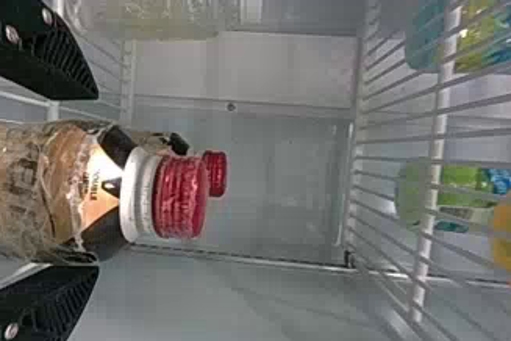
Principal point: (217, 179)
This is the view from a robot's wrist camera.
1. Using the camera axes x right, y up, z backward, what are the x, y, z coordinates of the bottle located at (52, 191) in cm?
(-6.5, -0.5, -13.3)
